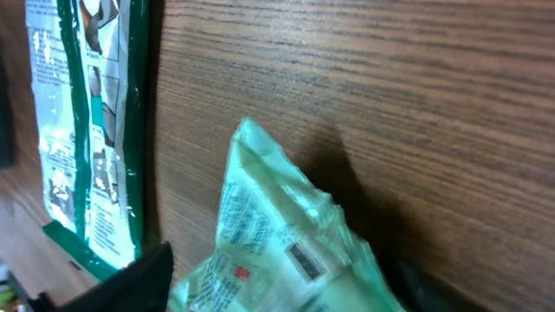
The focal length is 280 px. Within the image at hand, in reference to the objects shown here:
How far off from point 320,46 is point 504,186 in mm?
72

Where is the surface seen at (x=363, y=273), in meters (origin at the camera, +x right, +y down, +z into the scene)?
(0.025, 0.033, 0.077)

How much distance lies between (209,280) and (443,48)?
4.07 inches

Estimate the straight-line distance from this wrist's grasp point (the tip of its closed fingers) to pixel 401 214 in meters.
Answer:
0.046

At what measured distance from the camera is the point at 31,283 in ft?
1.347

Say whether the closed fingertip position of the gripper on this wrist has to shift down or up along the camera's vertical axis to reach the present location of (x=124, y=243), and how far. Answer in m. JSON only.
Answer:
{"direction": "down", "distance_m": 0.025}

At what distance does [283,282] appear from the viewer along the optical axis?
0.255 feet

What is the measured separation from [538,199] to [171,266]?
110 millimetres

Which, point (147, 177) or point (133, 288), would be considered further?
point (147, 177)

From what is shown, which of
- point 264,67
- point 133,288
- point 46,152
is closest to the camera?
point 133,288

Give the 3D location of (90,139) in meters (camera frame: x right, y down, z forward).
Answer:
(-0.128, -0.011, 0.194)

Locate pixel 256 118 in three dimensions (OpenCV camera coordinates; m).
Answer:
(-0.008, -0.016, 0.123)

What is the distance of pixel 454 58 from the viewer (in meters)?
0.080

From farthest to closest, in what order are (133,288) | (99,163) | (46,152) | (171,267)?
(46,152) → (99,163) → (171,267) → (133,288)

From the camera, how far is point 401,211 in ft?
0.317

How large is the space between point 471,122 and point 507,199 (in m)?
0.024

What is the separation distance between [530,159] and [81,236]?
0.280m

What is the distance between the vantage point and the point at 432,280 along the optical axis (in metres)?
0.095

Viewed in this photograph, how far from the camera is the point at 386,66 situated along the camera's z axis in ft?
0.295

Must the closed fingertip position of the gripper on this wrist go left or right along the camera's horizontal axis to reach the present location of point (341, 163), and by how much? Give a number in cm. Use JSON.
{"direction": "right", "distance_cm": 2.5}

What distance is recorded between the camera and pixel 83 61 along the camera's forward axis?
0.175 m

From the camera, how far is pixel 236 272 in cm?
8.9

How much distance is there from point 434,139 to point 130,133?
5.89 inches

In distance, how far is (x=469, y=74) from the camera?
0.078m

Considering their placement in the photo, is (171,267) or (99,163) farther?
(99,163)

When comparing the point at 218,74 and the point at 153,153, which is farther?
the point at 153,153

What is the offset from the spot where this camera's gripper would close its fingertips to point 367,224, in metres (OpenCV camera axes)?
(0.035, -0.009, 0.009)
